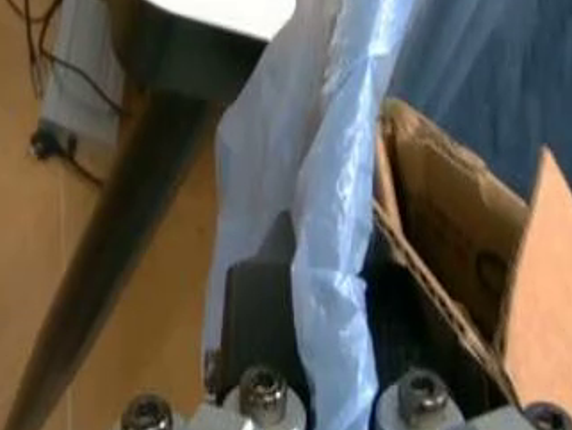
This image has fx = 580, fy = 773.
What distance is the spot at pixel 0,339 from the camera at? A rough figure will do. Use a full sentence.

From the viewpoint of this photo, the spot at pixel 0,339 is 83 centimeters away.

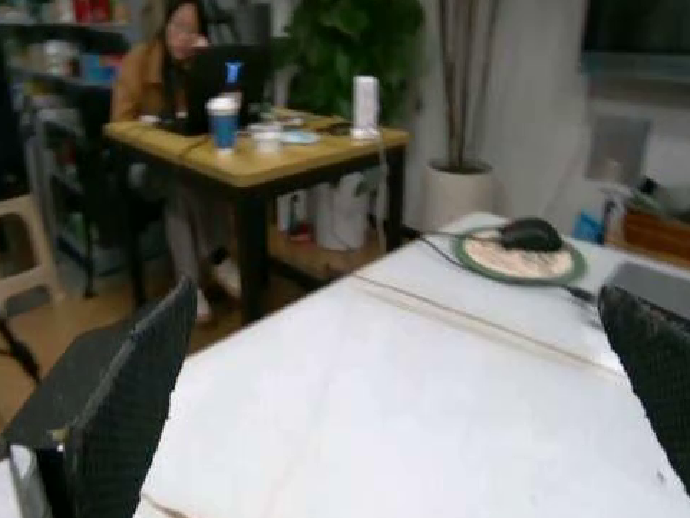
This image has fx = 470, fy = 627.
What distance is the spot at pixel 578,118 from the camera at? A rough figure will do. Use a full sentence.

From the viewpoint of this photo, the spot at pixel 578,118 is 234 centimeters away.

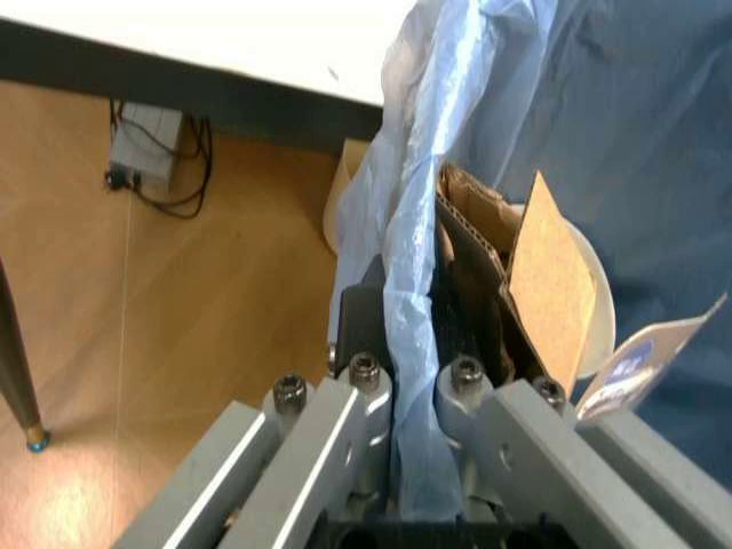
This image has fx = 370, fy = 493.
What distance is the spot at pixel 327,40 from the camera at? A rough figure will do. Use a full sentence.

From the viewpoint of this photo, the spot at pixel 327,40 is 21 centimeters away.

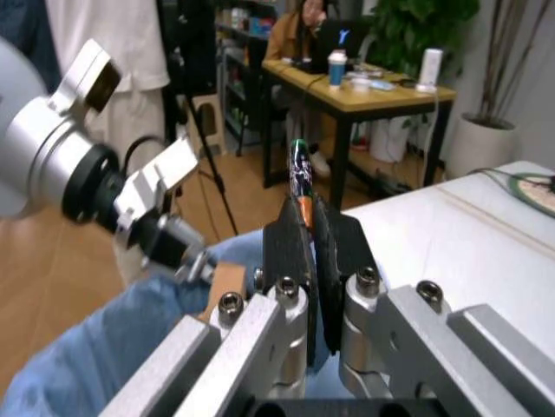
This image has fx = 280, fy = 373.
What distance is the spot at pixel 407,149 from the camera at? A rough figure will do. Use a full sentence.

From the viewpoint of this photo, the spot at pixel 407,149 is 296 centimeters away.

